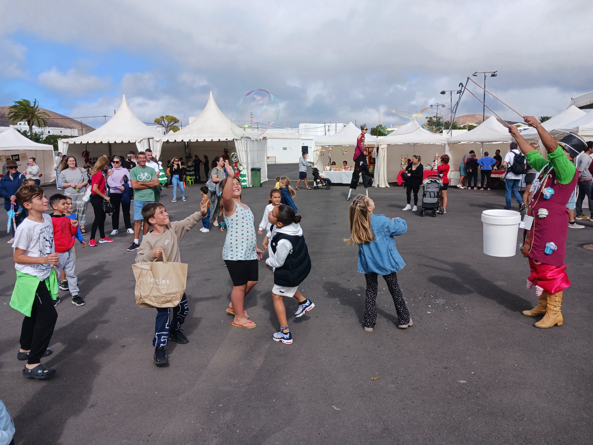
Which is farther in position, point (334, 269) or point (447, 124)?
point (447, 124)

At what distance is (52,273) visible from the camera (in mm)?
3680

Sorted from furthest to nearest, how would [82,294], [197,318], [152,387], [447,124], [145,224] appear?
[447,124]
[145,224]
[82,294]
[197,318]
[152,387]

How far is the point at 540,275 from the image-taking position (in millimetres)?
4270

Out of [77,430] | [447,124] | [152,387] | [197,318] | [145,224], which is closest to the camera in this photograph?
[77,430]

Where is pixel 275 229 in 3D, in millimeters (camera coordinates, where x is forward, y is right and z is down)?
(3992, -210, 74)

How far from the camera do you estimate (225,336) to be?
4.26 metres

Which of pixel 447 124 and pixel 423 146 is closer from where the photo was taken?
pixel 447 124

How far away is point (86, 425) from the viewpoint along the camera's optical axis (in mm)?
2902

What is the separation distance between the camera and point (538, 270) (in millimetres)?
4285

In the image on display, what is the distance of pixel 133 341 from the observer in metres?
4.19

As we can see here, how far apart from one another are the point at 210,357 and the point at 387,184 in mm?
17550

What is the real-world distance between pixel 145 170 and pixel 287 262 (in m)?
5.02

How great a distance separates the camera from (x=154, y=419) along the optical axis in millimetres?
2953

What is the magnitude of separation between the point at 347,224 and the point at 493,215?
5.31 meters

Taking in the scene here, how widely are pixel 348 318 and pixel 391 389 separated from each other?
141cm

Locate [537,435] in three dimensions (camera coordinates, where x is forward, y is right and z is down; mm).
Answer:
(2699, 1639, 1447)

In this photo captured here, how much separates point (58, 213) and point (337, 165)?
20.5m

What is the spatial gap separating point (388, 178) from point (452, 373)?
19903 mm

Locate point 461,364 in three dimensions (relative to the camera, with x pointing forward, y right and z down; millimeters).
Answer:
(3609, 1501, 1290)

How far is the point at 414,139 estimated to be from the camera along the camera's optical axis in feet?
64.3

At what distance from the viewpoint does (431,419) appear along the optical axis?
2.90 metres

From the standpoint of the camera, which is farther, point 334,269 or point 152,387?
point 334,269
